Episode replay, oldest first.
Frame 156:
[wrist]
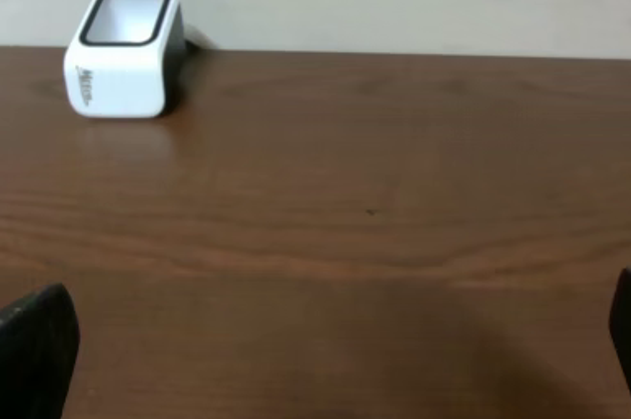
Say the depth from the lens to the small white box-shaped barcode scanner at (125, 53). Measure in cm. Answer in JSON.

{"result_cm": 46.2}

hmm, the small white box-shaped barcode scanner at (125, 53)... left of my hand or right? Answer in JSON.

{"result": "left"}

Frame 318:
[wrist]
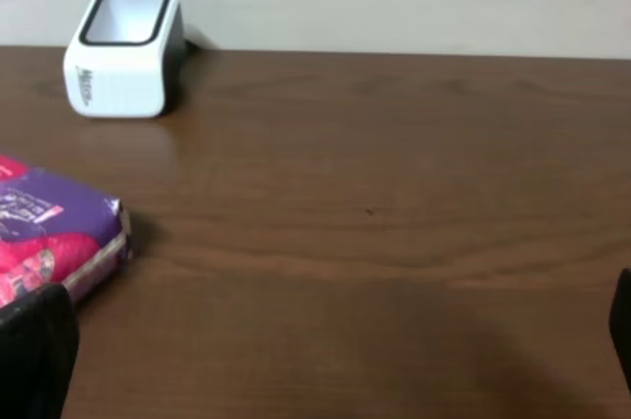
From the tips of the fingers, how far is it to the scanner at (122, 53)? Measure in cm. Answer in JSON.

{"result_cm": 42.3}

